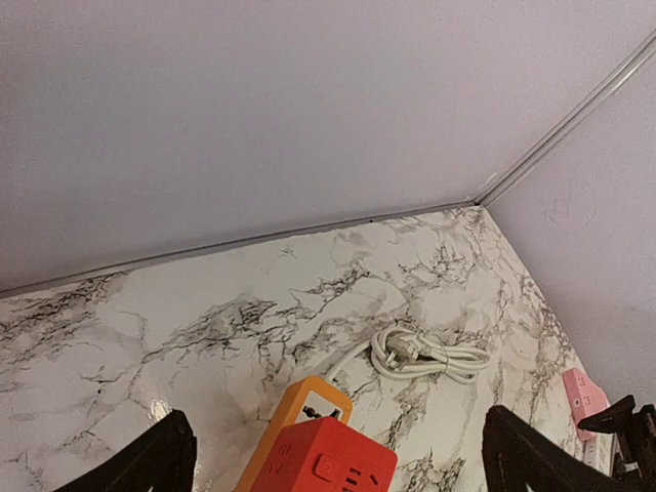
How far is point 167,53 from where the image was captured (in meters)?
0.145

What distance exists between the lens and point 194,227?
0.284 m

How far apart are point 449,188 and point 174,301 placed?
51.3cm

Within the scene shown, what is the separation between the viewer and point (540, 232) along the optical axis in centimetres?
75.7

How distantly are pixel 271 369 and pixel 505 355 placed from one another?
0.396 m

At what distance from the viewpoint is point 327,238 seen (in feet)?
1.357

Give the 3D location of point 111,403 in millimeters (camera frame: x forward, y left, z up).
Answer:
(191, 155, -104)

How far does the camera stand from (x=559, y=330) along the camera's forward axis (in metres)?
0.686

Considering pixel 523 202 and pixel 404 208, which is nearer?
pixel 404 208

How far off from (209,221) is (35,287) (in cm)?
16.2

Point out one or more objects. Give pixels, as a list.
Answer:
- cord [431, 357]

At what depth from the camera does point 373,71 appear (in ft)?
0.802

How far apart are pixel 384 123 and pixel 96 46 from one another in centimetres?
26.1

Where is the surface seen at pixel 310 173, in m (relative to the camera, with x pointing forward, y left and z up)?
(0.327, 0.023, 0.076)

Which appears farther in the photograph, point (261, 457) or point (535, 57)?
point (535, 57)

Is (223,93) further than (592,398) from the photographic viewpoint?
No

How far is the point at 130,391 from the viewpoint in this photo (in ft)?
0.672

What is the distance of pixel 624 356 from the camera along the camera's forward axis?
0.627 m
